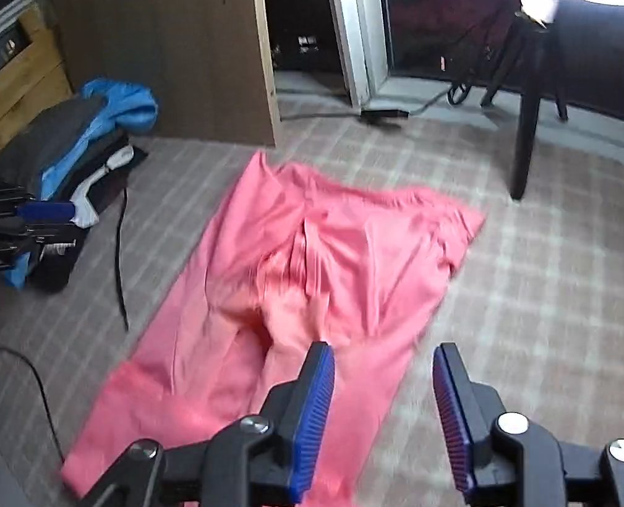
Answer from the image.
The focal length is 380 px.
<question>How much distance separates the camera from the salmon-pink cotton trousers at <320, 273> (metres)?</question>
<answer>0.341 m</answer>
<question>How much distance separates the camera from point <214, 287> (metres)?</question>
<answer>0.365 m</answer>
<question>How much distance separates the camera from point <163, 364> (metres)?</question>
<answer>0.328 m</answer>
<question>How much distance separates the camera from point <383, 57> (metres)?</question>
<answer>0.477 m</answer>
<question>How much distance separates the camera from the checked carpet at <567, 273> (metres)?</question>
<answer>0.286 m</answer>
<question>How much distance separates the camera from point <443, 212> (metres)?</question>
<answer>0.347 m</answer>
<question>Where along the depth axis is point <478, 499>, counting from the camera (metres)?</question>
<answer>0.057 m</answer>
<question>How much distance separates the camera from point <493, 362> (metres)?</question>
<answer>0.262 m</answer>
